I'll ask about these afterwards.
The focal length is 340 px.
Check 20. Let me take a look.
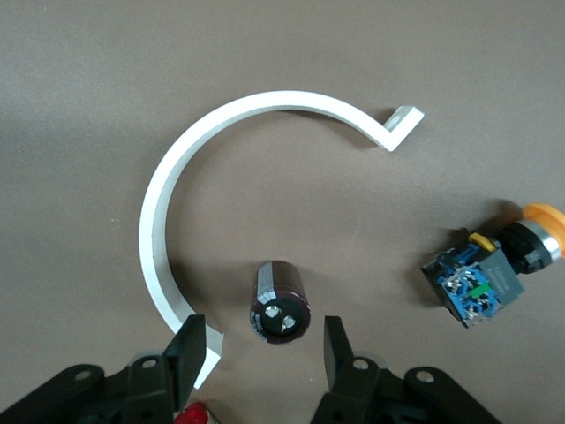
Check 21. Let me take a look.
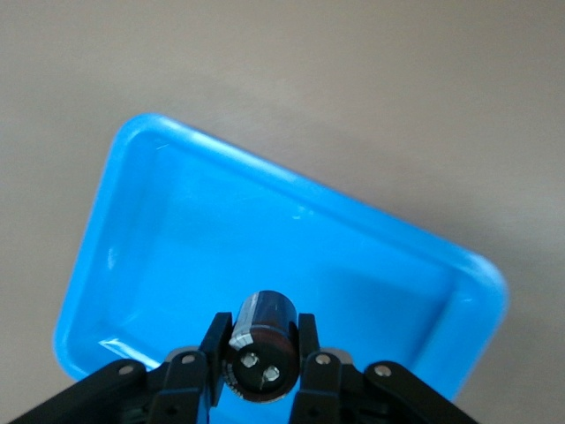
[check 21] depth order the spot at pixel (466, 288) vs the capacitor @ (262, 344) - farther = The spot at pixel (466, 288)
